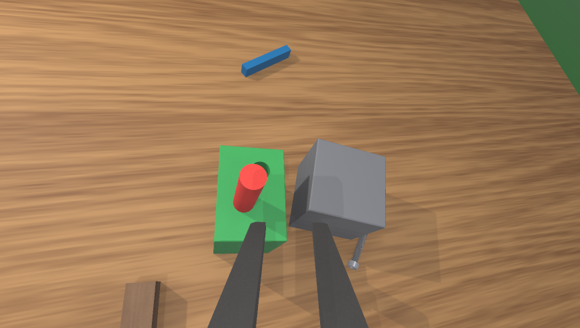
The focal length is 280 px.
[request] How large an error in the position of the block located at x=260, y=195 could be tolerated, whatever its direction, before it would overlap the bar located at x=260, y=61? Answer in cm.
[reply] 11.5
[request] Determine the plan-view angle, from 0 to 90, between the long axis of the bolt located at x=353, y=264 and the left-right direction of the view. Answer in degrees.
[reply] 63
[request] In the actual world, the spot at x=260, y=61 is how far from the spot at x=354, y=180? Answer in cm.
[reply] 16.6
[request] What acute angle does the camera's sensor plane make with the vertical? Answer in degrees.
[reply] 63
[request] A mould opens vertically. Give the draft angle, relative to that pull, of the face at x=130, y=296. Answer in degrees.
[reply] 90
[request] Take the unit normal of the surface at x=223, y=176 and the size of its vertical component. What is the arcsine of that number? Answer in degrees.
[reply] 90
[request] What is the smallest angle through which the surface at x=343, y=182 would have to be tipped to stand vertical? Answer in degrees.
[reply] 90
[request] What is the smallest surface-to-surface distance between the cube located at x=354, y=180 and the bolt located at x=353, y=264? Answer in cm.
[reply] 0.5
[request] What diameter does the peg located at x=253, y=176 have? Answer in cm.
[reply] 1.4
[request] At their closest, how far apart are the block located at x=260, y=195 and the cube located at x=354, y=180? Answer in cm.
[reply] 1.8
